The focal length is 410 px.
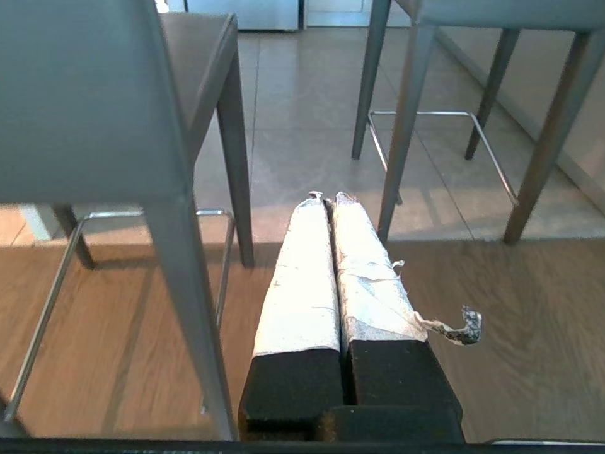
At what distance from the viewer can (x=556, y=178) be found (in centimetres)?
130.6

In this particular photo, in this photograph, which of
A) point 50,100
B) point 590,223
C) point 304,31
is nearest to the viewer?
point 50,100

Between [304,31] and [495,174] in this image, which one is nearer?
[495,174]

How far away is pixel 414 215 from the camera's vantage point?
3.787 ft

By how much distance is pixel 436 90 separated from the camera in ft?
5.888

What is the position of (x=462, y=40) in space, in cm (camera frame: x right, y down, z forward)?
(74.2, -86.3, 191.4)

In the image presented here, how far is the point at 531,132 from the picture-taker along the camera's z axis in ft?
4.815

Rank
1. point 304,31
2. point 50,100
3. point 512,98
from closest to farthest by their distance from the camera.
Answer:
point 50,100 → point 512,98 → point 304,31

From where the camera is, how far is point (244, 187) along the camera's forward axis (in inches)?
31.83

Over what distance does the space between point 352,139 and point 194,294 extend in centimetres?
115.1

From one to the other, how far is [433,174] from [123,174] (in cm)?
115.4

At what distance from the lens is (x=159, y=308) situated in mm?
886

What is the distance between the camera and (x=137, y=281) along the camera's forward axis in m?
0.937

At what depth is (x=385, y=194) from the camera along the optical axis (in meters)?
0.975

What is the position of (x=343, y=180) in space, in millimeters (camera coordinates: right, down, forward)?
(124, -142, 1267)

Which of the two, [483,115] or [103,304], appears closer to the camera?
[103,304]

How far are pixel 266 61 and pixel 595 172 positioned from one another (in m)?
1.447

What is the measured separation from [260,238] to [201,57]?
64.1 centimetres

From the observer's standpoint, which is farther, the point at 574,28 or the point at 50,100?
the point at 574,28

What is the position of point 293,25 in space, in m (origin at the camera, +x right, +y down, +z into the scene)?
(-0.052, -1.127, 2.291)

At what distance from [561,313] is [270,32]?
2033 mm

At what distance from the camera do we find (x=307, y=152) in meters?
1.377

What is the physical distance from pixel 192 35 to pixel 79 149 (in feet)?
0.979
